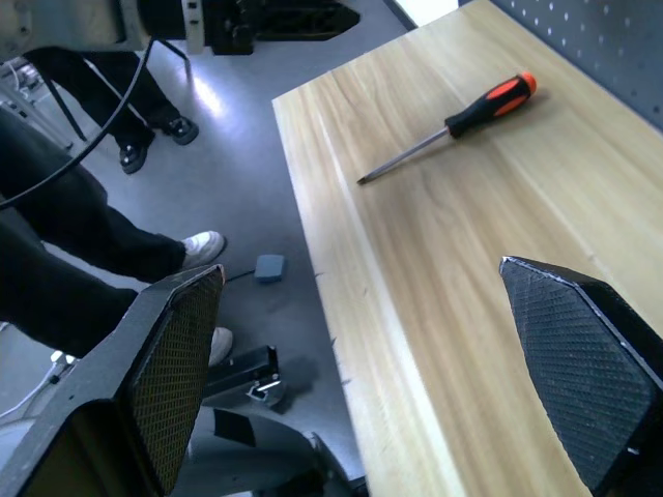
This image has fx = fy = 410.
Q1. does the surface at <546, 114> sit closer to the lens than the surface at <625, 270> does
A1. No.

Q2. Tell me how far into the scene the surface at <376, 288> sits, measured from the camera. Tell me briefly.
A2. Roughly 321 mm.

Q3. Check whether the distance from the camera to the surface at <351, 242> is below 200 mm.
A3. No.

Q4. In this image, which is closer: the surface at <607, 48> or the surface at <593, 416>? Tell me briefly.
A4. The nearer one is the surface at <593, 416>.

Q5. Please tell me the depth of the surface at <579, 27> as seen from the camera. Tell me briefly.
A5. The surface at <579, 27> sits about 353 mm away.

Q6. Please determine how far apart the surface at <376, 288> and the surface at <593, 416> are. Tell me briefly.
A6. It's about 253 mm.

